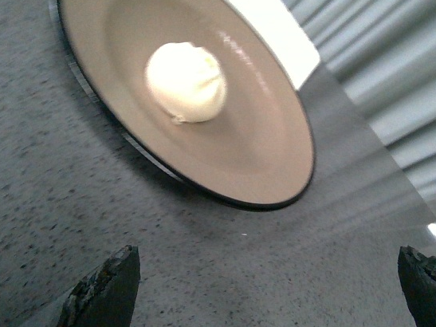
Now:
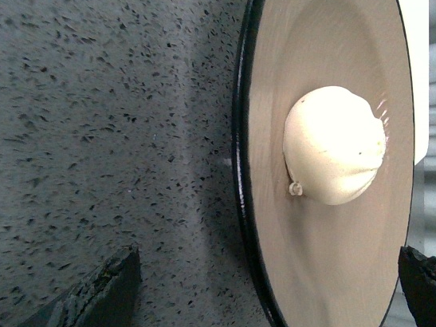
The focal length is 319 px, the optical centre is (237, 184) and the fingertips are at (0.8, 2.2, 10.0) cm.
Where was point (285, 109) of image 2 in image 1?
[141, 80]
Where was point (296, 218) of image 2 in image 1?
[198, 140]
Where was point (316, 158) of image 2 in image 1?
[175, 92]
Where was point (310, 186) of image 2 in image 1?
[186, 112]
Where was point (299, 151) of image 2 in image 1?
[164, 95]
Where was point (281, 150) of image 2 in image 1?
[153, 103]
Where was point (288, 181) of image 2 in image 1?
[170, 118]
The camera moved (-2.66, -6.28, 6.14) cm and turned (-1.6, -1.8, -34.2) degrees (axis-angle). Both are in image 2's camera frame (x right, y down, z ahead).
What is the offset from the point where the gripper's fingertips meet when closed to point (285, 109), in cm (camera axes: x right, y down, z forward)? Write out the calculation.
Same point in image 1: (141, 80)
Lens distortion: small
Without the rotation = (141, 80) rotated by (1.6, 1.8, 34.2) degrees = (228, 38)
Parallax in y = 38 − 109 = -71 px
Pixels from centre = 38 − 184 = -146 px
Depth = (focal length × move down − pixels from centre × move ahead) / parallax = (319 × (-6.28) − (-146) × 6.14) / (-71) = (-2003.32 − (-896.44)) / (-71) = -1106.88 / (-71) = 15.6 cm
Right of the camera = (x − centre x) × depth / focal length = (285 − 237) × 15.6 / 319 = 2.3 cm
Down from the camera = (y − centre y) × depth / focal length = (109 − 184) × 15.6 / 319 = -3.7 cm
From the fingertips = (right, down, depth) − fingertips = (2.3, -3.7, 15.6) − (0.8, 2.2, 10.0) = (1.5, -5.9, 5.6) cm
Between the fingers? no
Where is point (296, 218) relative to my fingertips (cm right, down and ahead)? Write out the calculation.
Same point in image 1: (198, 140)
Lens distortion: small
Without the rotation = (198, 140) rotated by (1.6, 1.8, 34.2) degrees = (241, 120)
Parallax in y = 120 − 218 = -98 px
Pixels from centre = 120 − 184 = -64 px
Depth = (focal length × move down − pixels from centre × move ahead) / parallax = (319 × (-6.28) − (-64) × 6.14) / (-98) = (-2003.32 − (-392.96)) / (-98) = -1610.36 / (-98) = 16.4 cm
Right of the camera = (x − centre x) × depth / focal length = (296 − 237) × 16.4 / 319 = 3.0 cm
Down from the camera = (y − centre y) × depth / focal length = (218 − 184) × 16.4 / 319 = 1.7 cm
From the fingertips = (right, down, depth) − fingertips = (3.0, 1.7, 16.4) − (0.8, 2.2, 10.0) = (2.2, -0.5, 6.4) cm
Between the fingers? no
